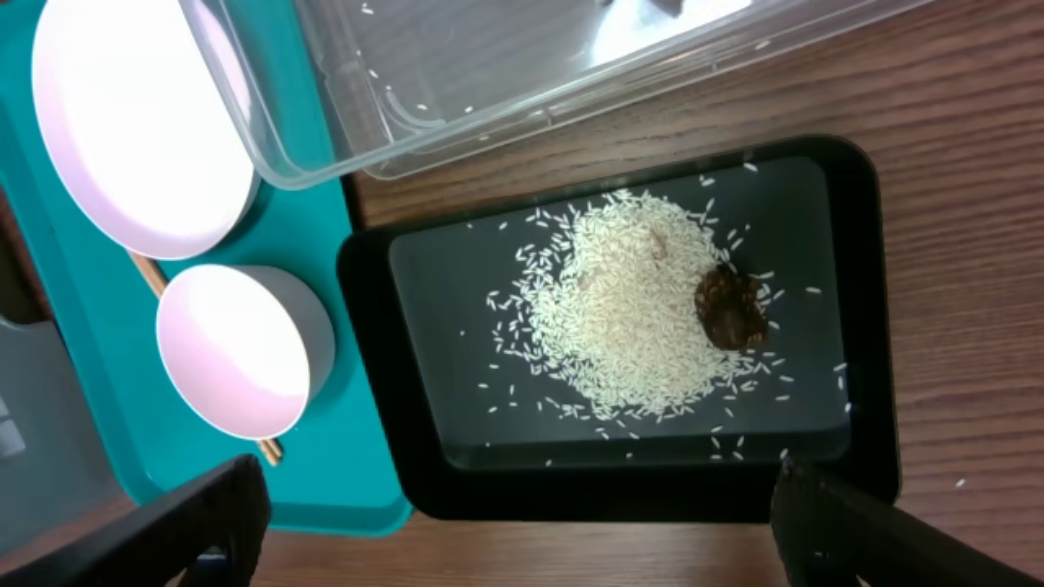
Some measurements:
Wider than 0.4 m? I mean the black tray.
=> no
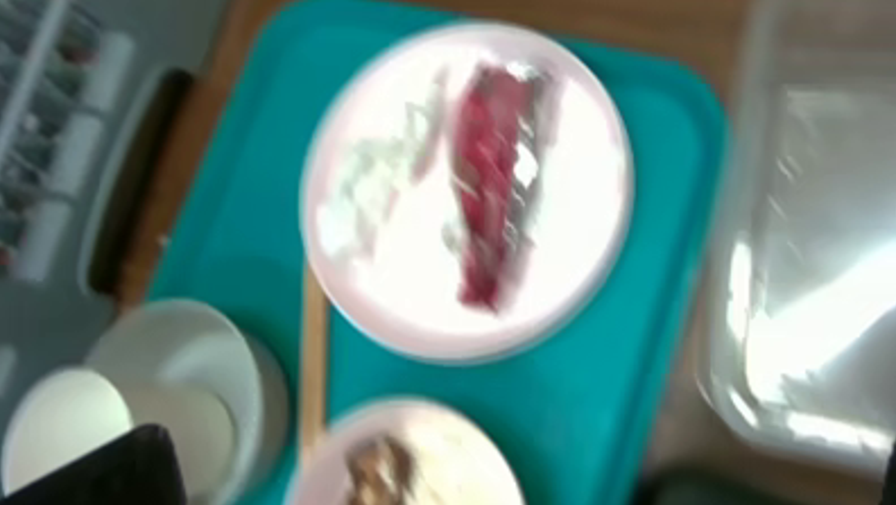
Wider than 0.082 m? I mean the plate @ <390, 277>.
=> yes
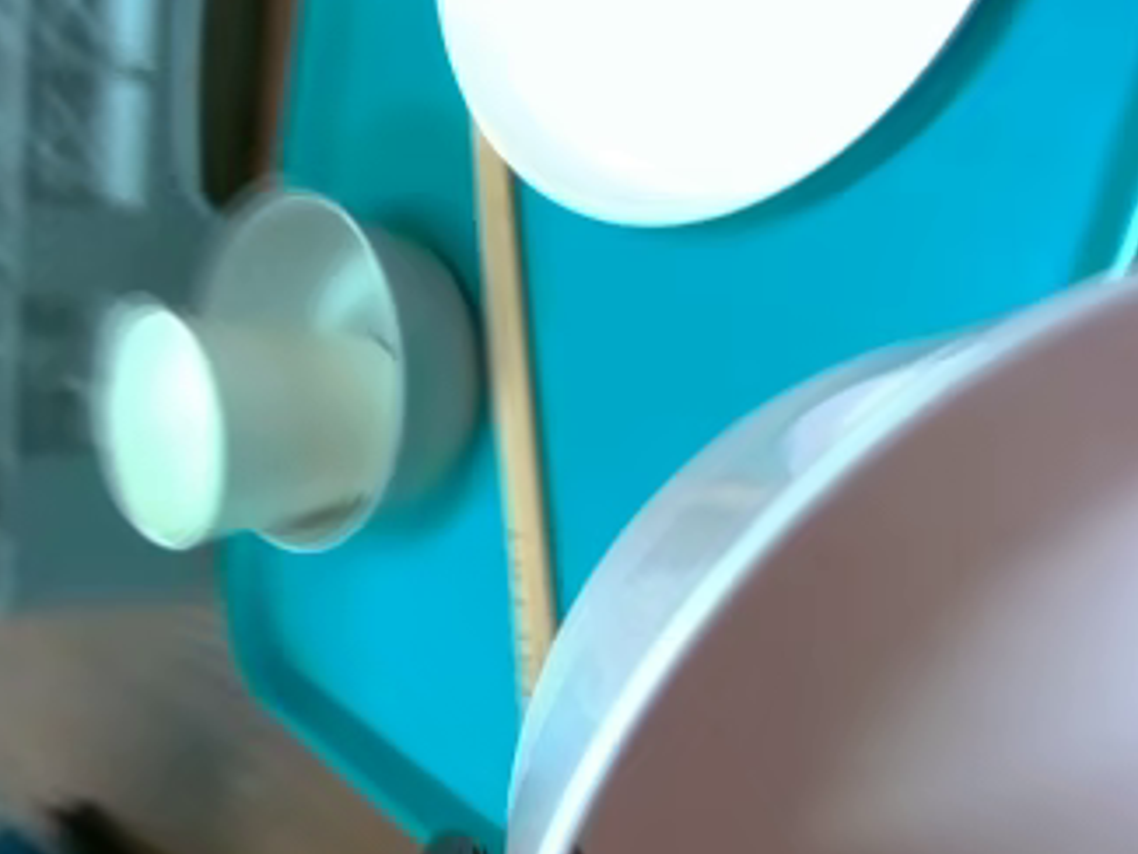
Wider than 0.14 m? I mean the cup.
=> no
